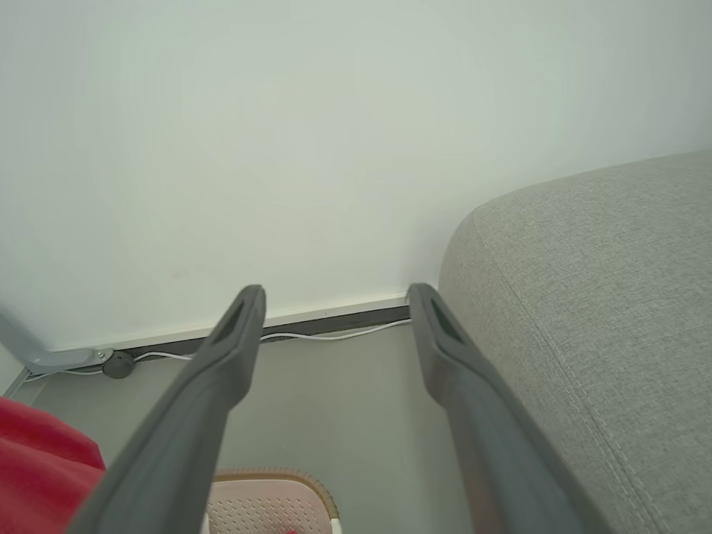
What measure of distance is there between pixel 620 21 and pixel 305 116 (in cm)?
39.4

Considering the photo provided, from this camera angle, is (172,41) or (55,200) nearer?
(172,41)

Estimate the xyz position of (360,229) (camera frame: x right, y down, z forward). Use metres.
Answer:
(0.007, -0.061, 0.594)

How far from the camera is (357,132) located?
0.502 m

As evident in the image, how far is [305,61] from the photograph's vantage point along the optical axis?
1.463 feet

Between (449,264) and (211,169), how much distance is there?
1.177ft

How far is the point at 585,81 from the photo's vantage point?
0.481m

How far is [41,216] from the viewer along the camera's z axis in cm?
53.5

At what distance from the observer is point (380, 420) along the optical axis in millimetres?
546

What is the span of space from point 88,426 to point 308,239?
0.522 meters

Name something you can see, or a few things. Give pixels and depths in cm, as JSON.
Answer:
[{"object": "seat", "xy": [627, 296], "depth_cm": 24.6}]

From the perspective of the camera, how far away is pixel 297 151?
1.679 feet

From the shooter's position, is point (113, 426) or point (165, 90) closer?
point (165, 90)

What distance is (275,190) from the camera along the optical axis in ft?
1.784

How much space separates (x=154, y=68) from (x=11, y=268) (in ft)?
1.511

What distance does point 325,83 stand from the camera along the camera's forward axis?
18.20 inches

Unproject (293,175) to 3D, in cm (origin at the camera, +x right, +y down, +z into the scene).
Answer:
(-9.1, -13.5, 53.2)

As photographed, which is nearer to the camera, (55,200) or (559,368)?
(559,368)
